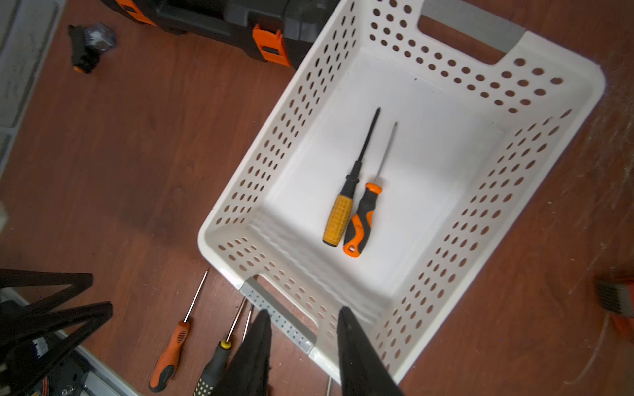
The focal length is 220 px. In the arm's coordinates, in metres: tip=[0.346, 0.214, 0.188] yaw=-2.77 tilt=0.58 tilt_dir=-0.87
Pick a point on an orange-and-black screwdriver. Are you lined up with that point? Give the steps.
Orange-and-black screwdriver: at (360, 226)
Going straight down, the gripper lands at: (333, 249)
Gap right in the image ≈ 0.030 m
Gap up in the image ≈ 0.028 m
Image right, in the arm's axes = (cos(yaw), sin(yaw)) = (cos(-2.77), sin(-2.77)) = (-0.932, -0.363)
Image up, in the arm's axes = (-sin(yaw), cos(yaw)) = (0.363, -0.932)
Move = gap right × image right + gap up × image up = 0.030 × (-0.932, -0.363) + 0.028 × (0.363, -0.932) = (-0.018, -0.037) m
Goal = tip + move = (0.346, 0.214) + (-0.018, -0.037) = (0.328, 0.177) m
Distance to move = √((-0.018)² + (-0.037)²) = 0.041 m
Lined up (within 0.02 m)? 0.041 ≥ 0.02, so no
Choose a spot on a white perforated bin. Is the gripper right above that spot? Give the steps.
White perforated bin: at (489, 122)
Going straight down, the gripper lands at: (333, 249)
Gap right in the image ≈ 0.171 m
Gap up in the image ≈ 0.132 m
Image right, in the arm's axes = (cos(yaw), sin(yaw)) = (cos(-2.77), sin(-2.77)) = (-0.932, -0.363)
Image up, in the arm's axes = (-sin(yaw), cos(yaw)) = (0.363, -0.932)
Move = gap right × image right + gap up × image up = 0.171 × (-0.932, -0.363) + 0.132 × (0.363, -0.932) = (-0.111, -0.185) m
Goal = tip + move = (0.346, 0.214) + (-0.111, -0.185) = (0.235, 0.029) m
Distance to move = √((-0.111)² + (-0.185)²) = 0.216 m
Lined up (within 0.02 m)? 0.216 ≥ 0.02, so no
